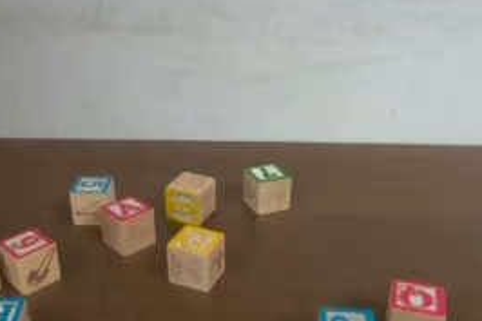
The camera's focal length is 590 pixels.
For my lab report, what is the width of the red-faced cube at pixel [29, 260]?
38 millimeters
